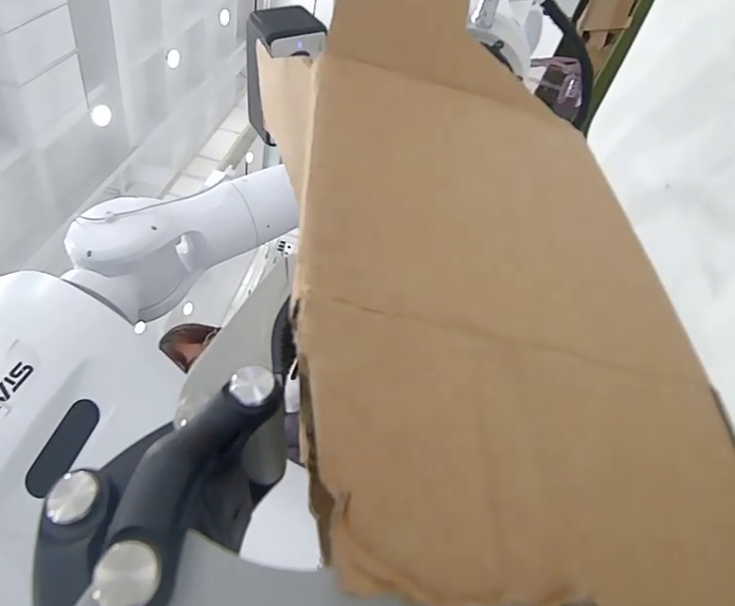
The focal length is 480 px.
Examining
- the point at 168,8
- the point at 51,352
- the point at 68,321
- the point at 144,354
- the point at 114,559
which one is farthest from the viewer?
the point at 168,8

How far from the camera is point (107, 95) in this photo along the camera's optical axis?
4.716 m

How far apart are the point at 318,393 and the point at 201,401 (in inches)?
1.26

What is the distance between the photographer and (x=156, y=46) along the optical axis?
509.2 cm

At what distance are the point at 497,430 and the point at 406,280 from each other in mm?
26

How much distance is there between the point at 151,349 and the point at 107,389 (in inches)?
2.64

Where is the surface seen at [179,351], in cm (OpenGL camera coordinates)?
(-40.9, -10.3, -98.4)

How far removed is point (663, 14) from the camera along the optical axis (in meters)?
0.421

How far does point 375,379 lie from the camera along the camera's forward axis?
0.068 metres

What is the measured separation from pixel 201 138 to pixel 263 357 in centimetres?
679.7

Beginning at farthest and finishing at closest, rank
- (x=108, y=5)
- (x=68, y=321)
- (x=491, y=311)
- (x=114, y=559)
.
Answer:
(x=108, y=5) > (x=68, y=321) > (x=491, y=311) > (x=114, y=559)

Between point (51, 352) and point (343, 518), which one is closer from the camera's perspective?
point (343, 518)

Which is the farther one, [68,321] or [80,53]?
[80,53]

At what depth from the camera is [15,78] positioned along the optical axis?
3.743m

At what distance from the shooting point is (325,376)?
0.066 metres

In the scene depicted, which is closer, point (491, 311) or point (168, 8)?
point (491, 311)

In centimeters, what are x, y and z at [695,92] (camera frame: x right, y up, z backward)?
(25.8, 16.4, -36.4)

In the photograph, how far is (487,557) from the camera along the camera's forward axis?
0.061m

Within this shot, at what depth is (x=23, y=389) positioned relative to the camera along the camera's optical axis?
30.2 centimetres

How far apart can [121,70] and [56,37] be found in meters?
0.792

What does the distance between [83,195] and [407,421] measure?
5836mm

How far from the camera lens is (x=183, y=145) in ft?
19.250

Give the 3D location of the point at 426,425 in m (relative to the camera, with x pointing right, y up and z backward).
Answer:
(0.007, -0.017, -0.067)
